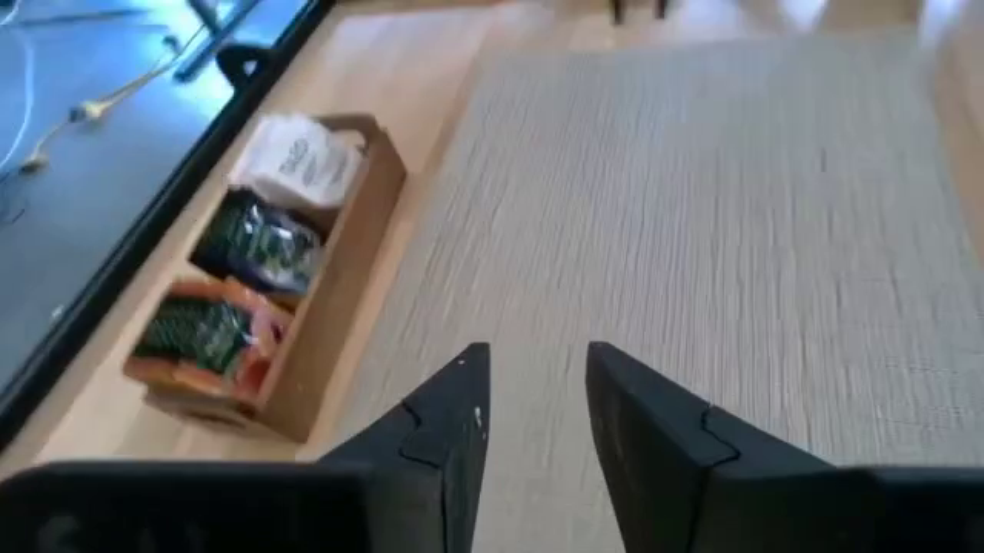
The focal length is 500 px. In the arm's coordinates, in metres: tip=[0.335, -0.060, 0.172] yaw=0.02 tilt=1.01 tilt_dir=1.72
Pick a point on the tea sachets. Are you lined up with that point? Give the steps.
Tea sachets: at (255, 245)
Going straight down, the gripper lands at: (586, 529)
Gap right in the picture ~ -0.197 m
Gap up in the picture ~ 0.168 m
Picture right, in the arm's axes = (cos(yaw), sin(yaw)) = (cos(0.02), sin(0.02)) = (1.000, 0.020)
Picture up, in the arm's axes = (-sin(yaw), cos(yaw)) = (-0.020, 1.000)
Move = gap right * picture right + gap up * picture up = -0.197 * (1.000, 0.020) + 0.168 * (-0.020, 1.000) = (-0.200, 0.164) m
Goal = tip + move = (0.335, -0.060) + (-0.200, 0.164) = (0.135, 0.104) m
Distance to move = sqrt((-0.200)**2 + 0.164**2) = 0.259 m
Lined up (within 0.02 m)? 0.259 >= 0.02, so no
